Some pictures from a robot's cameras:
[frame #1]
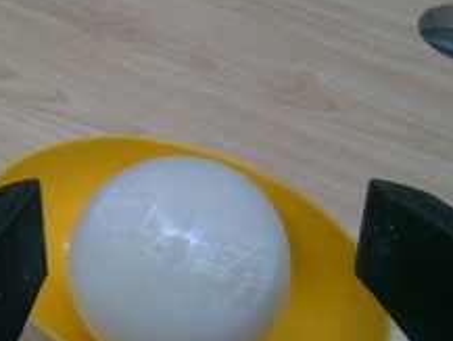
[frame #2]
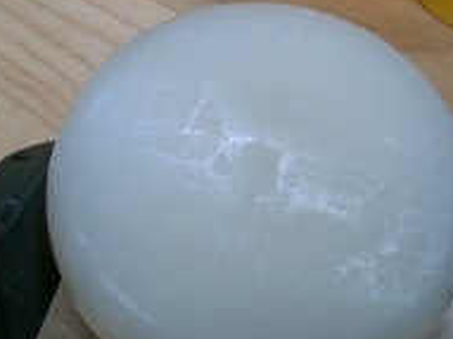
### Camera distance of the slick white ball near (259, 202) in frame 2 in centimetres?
6.9

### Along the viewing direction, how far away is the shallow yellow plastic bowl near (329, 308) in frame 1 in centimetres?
14.4

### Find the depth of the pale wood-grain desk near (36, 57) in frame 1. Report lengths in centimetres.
25.3

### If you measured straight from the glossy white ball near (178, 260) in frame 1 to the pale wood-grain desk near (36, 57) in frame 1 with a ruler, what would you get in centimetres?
18.6

